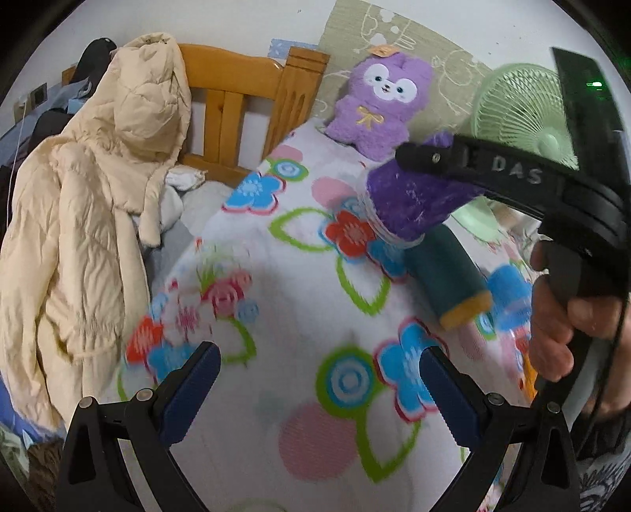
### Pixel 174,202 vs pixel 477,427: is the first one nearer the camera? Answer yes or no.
No.

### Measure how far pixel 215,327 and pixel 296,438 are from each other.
About 95 millimeters.

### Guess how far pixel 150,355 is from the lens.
About 130 millimeters.

